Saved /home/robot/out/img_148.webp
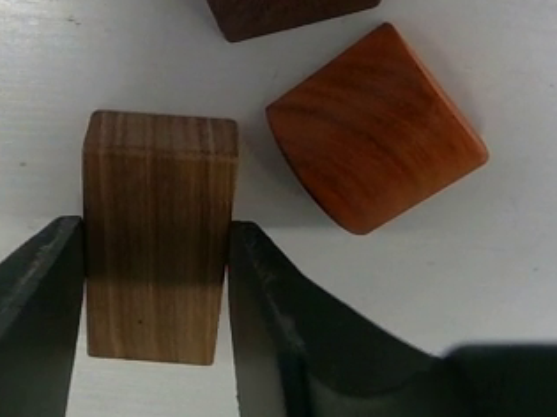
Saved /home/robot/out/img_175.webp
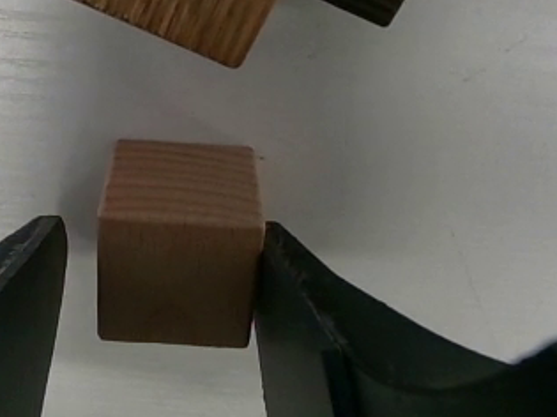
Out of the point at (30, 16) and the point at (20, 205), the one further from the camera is the point at (20, 205).
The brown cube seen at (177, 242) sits 124 millimeters from the camera.
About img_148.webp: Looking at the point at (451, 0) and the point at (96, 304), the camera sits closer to the point at (451, 0).
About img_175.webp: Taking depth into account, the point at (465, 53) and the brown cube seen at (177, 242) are 69 millimeters apart.
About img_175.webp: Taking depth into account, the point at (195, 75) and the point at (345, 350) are 75 millimeters apart.
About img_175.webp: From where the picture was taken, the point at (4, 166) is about 143 millimeters away.
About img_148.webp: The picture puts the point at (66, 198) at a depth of 150 millimeters.
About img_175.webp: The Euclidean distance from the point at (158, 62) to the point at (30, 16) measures 26 millimeters.
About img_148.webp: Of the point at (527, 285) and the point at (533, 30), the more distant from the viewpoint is the point at (527, 285).
